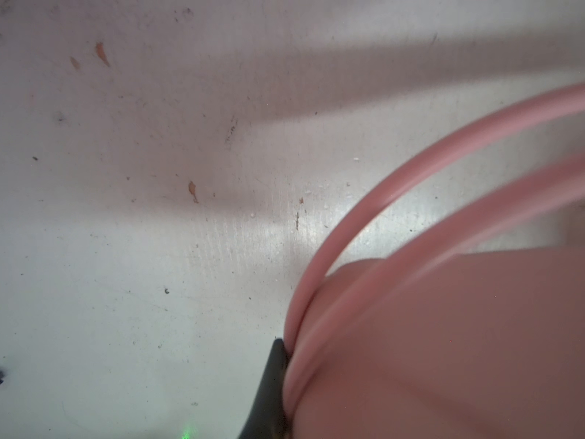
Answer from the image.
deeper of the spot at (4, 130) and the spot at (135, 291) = spot at (135, 291)
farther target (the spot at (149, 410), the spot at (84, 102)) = spot at (149, 410)
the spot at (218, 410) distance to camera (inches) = 7.8
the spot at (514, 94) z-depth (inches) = 4.5
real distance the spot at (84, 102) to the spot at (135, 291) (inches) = 3.9
